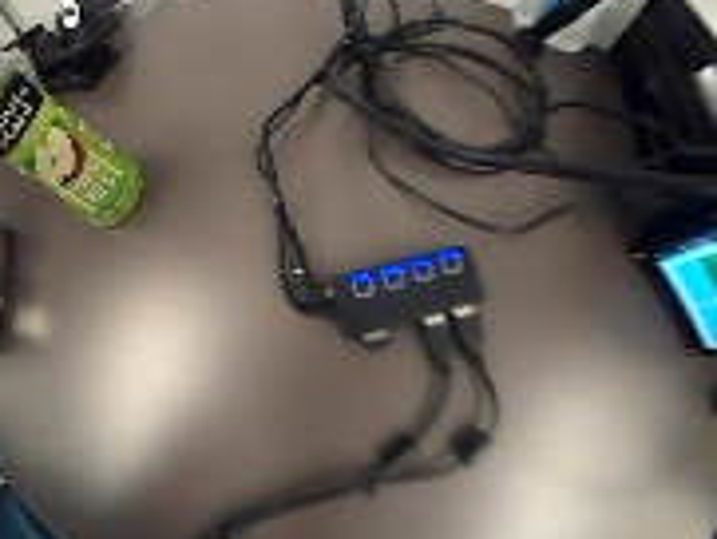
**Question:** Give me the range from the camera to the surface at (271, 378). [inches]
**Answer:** 7.0 in

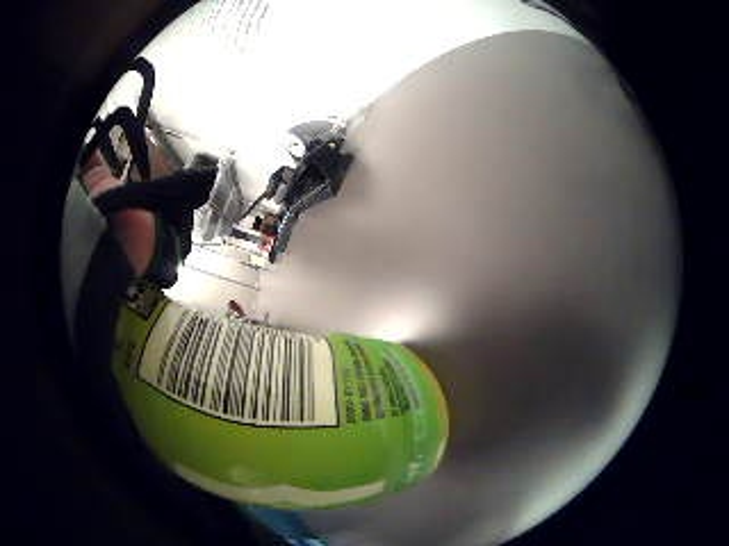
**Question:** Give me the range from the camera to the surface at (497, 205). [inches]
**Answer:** 2.5 in

